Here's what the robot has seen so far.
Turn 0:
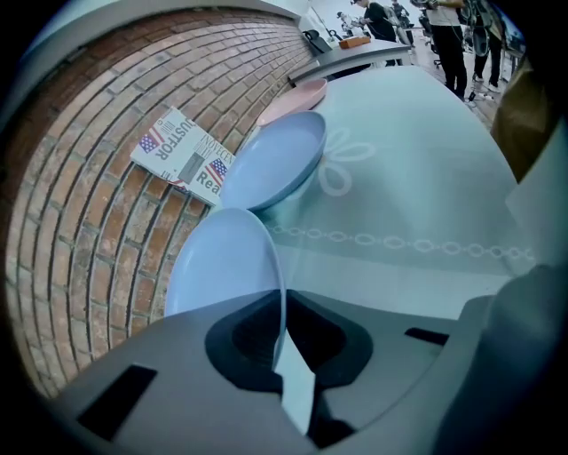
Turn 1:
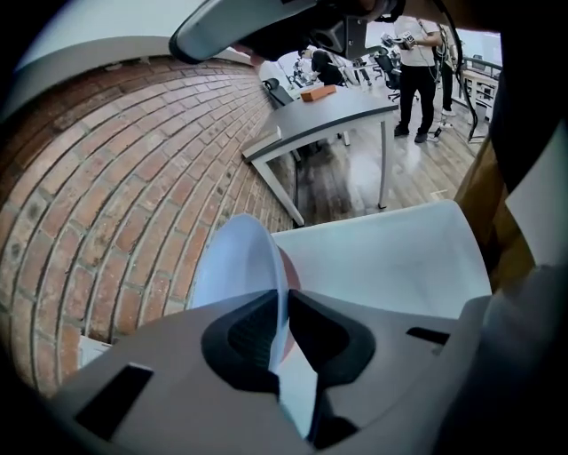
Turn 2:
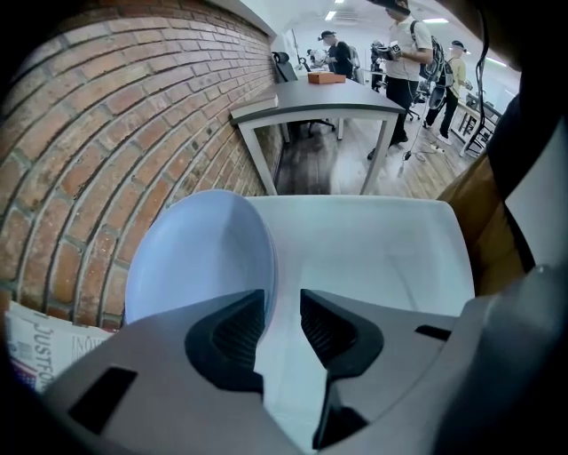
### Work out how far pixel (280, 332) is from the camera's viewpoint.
13.4 cm

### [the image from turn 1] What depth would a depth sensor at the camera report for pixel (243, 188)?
70.9 cm

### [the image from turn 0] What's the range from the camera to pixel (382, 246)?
12.0 cm

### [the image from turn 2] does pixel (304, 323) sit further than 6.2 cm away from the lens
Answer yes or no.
Yes

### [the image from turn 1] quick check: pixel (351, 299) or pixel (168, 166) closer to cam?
Pixel (351, 299)

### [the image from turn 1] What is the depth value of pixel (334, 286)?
19.5 cm

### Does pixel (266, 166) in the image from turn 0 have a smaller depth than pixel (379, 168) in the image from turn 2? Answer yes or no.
Yes

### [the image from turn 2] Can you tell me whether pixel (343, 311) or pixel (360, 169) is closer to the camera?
Pixel (343, 311)

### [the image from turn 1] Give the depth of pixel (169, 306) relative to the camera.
27.7 cm

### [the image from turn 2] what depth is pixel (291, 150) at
177.9 cm

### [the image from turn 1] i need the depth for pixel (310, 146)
219.6 cm

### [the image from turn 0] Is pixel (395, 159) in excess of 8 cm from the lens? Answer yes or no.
Yes

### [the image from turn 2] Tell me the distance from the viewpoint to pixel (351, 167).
140.3 cm

